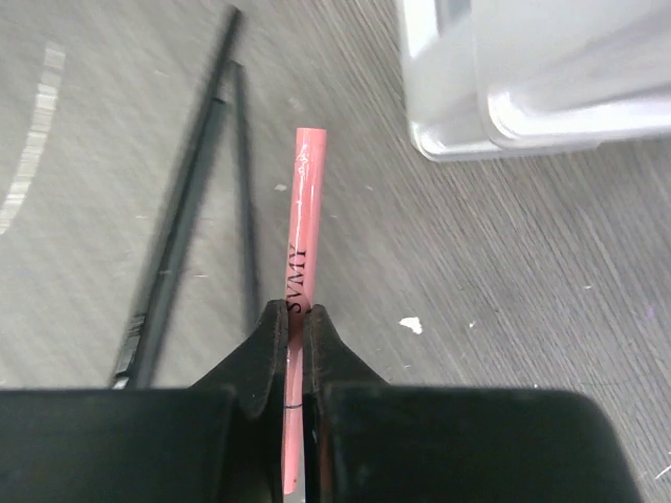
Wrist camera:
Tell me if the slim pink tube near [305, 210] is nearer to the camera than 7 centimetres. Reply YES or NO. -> NO
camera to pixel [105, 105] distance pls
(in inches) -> I'd estimate 6.8 inches.
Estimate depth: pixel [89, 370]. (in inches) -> It's 7.3 inches away.
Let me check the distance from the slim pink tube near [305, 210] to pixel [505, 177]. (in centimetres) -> roughly 10.9 centimetres
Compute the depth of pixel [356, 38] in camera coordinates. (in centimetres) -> Estimated at 18.2 centimetres.
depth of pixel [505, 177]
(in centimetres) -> I'd estimate 19.9 centimetres.
